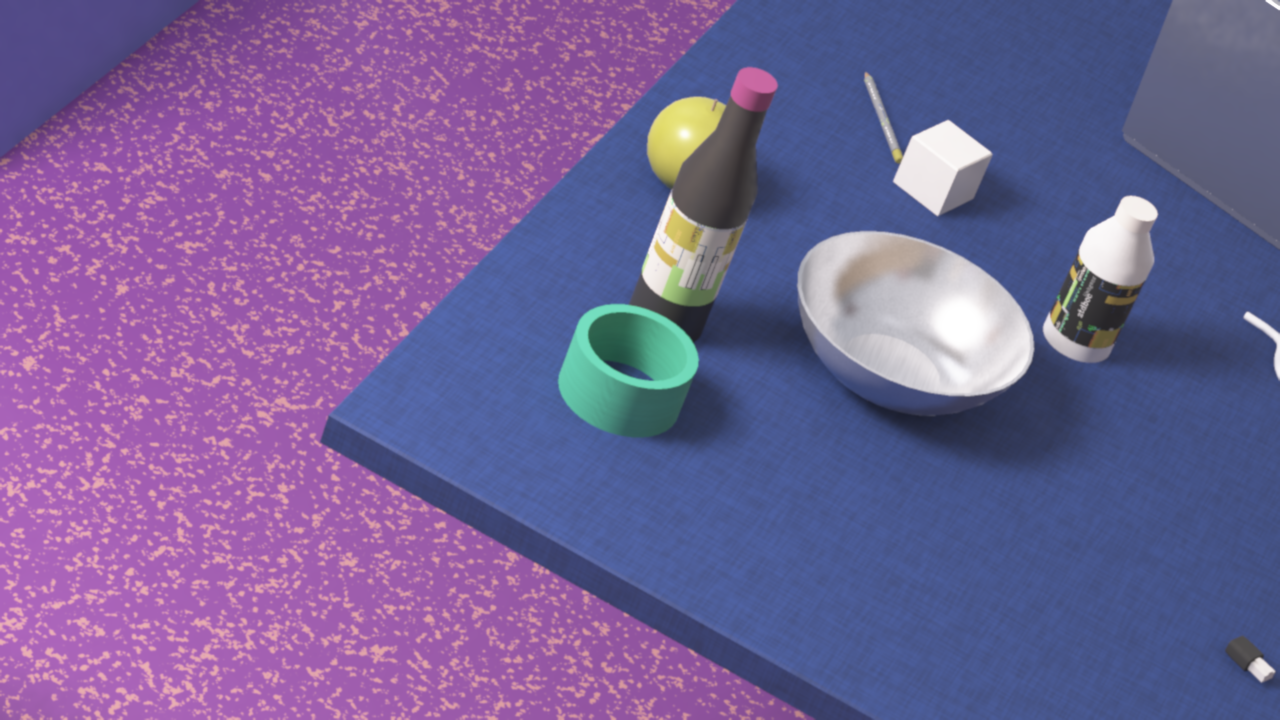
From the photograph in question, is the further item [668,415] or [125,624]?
[125,624]

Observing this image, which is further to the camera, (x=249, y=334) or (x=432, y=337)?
(x=249, y=334)

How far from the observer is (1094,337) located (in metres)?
2.955

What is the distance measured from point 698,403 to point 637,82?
1495mm

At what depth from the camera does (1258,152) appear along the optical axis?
3.143 metres

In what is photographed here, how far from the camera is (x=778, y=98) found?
3.131m

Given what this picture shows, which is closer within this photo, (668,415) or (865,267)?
(668,415)

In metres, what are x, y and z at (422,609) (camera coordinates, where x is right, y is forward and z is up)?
(-0.202, 3.471, -0.231)

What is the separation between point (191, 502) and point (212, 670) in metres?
0.218

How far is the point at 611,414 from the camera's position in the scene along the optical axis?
2.719 meters

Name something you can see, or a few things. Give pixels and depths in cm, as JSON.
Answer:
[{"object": "pen", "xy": [883, 118], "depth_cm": 314.2}, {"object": "cube", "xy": [942, 167], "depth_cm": 304.5}]

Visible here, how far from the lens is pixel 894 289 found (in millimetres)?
2927

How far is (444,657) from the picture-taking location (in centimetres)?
343.1

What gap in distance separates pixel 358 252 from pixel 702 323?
107.7cm

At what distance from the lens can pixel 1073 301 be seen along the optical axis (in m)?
2.946

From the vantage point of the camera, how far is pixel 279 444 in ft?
11.772

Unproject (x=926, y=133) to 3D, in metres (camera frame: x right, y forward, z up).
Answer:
(0.234, 3.063, 0.185)

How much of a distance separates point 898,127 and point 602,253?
374mm
